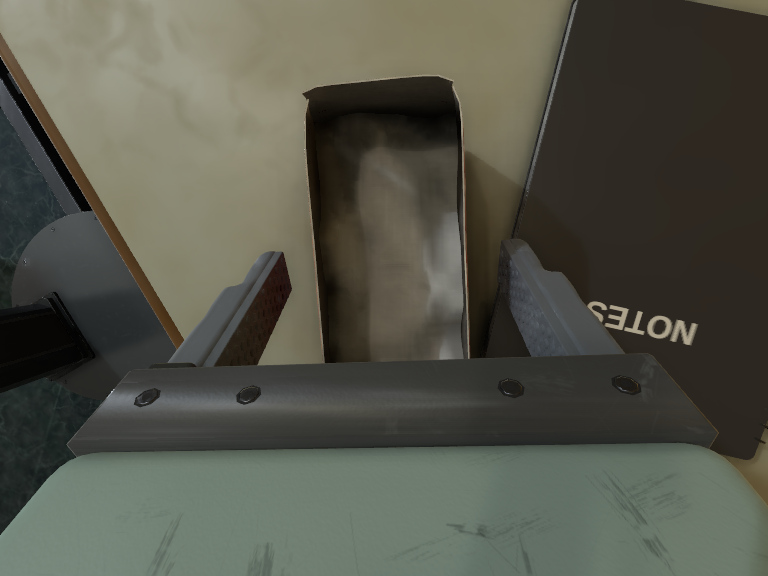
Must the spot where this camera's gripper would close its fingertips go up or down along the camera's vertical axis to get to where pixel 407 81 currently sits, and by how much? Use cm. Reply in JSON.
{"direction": "up", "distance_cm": 5.9}

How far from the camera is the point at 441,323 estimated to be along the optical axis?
173mm

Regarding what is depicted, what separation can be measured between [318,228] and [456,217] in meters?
0.063

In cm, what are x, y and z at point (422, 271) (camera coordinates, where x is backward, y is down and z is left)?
(-16.6, -0.7, -1.7)

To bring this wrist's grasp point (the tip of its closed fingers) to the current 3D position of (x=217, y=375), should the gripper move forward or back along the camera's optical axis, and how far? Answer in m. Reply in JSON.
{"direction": "back", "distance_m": 0.086}

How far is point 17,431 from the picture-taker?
3.658 feet

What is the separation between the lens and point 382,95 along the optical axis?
0.137m

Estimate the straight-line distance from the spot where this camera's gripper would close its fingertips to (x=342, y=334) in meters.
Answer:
0.040

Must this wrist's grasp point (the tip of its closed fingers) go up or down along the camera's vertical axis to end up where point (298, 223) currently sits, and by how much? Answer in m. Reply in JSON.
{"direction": "up", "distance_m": 0.026}

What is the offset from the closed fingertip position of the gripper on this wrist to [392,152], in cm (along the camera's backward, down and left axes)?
(0.5, -4.8, 0.0)

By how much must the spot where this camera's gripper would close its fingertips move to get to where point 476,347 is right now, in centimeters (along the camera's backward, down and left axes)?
(-4.6, 4.4, -4.9)

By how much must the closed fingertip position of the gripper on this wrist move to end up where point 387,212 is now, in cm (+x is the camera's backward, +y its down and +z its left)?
(0.0, -2.3, 0.2)

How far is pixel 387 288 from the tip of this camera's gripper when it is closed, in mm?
14

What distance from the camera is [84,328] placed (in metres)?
0.804

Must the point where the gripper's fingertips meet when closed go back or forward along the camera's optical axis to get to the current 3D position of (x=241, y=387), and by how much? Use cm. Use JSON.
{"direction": "back", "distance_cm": 8.9}

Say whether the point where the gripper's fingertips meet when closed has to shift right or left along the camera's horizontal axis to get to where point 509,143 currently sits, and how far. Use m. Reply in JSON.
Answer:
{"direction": "right", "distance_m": 0.063}

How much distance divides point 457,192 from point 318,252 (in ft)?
0.231

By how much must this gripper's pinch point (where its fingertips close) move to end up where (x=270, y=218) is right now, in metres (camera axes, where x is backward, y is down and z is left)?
(-0.045, -0.029, 0.067)

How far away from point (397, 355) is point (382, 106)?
0.109 metres

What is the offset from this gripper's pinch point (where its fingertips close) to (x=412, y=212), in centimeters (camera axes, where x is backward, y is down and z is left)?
(0.0, -2.3, -0.9)
